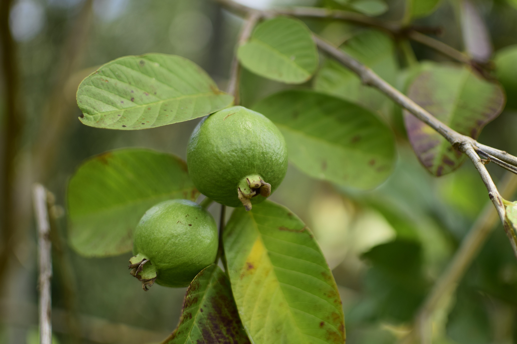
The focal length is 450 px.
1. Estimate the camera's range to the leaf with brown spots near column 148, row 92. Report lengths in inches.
It's roughly 7.7 in from the lens.
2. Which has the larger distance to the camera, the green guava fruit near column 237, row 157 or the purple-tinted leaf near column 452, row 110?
It would be the purple-tinted leaf.
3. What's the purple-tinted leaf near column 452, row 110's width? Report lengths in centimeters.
Around 4.5 cm, I'd say.
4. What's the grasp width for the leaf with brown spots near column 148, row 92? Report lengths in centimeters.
Looks like 3.1 cm.
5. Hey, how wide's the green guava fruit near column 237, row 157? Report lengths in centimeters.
Something like 4.0 cm.
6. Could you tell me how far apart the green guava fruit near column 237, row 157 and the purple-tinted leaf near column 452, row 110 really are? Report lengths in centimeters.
Looks like 13.3 cm.
